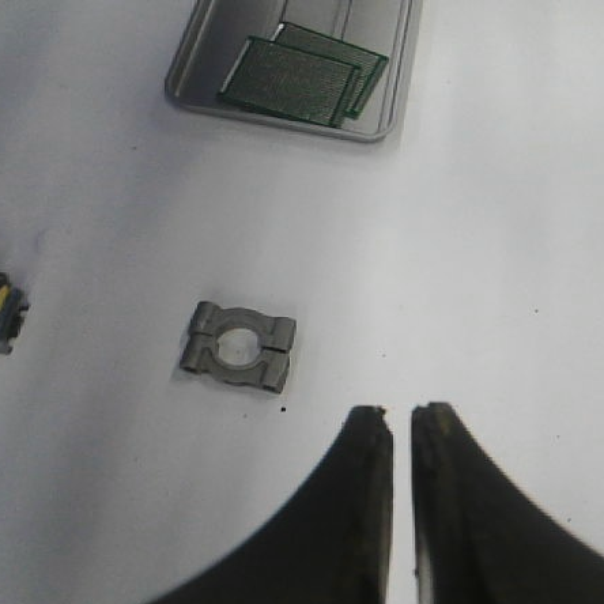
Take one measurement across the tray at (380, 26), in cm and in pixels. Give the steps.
Real size: about 15.2 cm
Opposite edges: (183, 34), (408, 74)
Apparent size = sqrt((408 - 183)^2 + (74 - 34)^2) = 229 px
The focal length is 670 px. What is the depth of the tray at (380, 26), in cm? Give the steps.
Depth = focal length * real size / apparent size = 670 * 15.2 / 229 = 44.5 cm
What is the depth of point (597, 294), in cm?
39.4
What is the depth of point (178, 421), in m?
0.333
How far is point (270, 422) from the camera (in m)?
0.338
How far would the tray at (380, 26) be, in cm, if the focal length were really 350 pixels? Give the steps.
Depth = focal length * real size / apparent size = 350 * 15.2 / 229 = 23.2 cm
